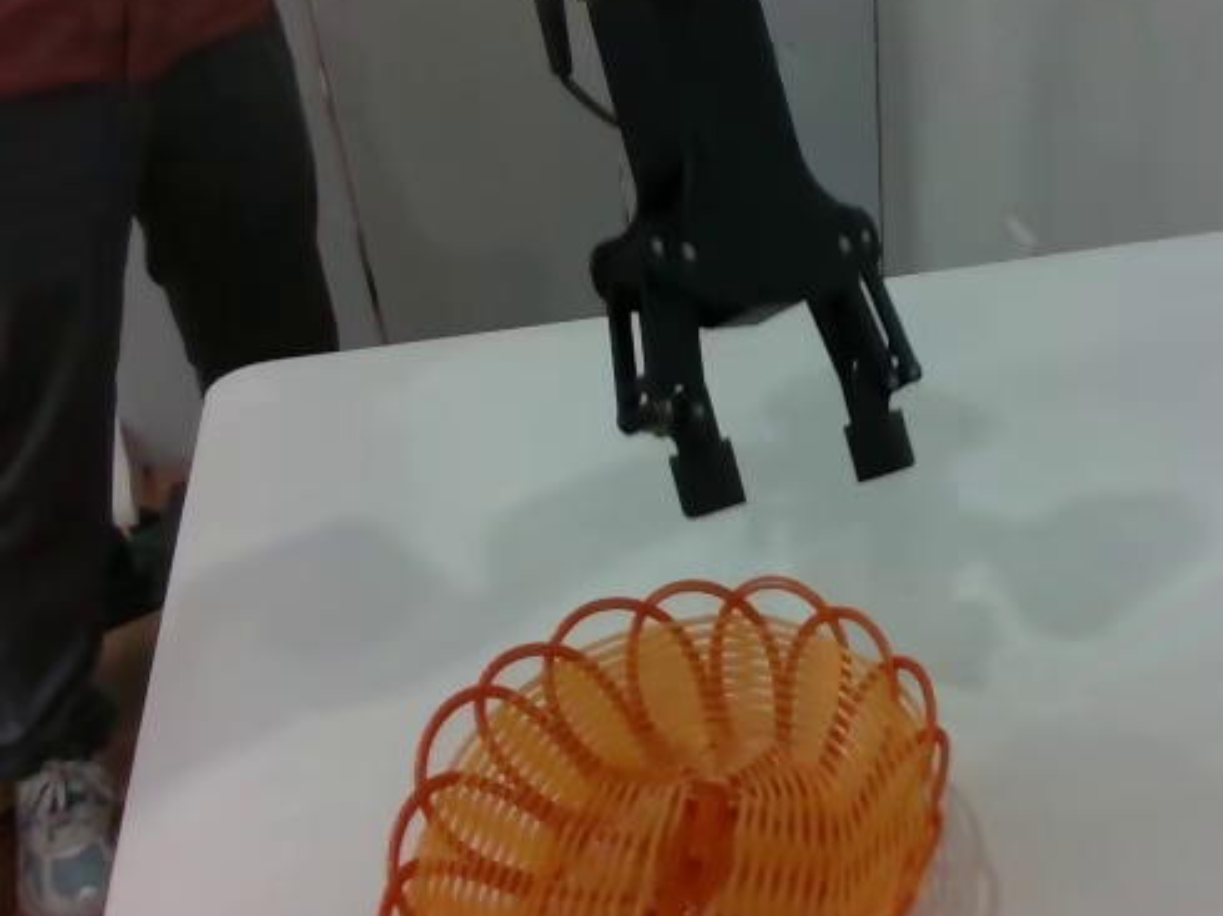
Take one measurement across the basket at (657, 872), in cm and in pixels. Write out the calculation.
True span ~ 15.4 cm
Edge pixels: (390, 847), (934, 847)
Span in the image = 934 - 390 = 544 px
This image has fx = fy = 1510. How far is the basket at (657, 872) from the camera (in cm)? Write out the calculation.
Depth = focal length * true span / span in the image = 1510 * 15.4 / 544 = 42.7 cm
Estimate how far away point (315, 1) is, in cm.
201.3
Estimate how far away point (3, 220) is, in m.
1.206
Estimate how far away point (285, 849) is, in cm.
46.1
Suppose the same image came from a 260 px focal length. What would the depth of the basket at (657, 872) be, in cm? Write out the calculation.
Depth = focal length * true span / span in the image = 260 * 15.4 / 544 = 7.4 cm
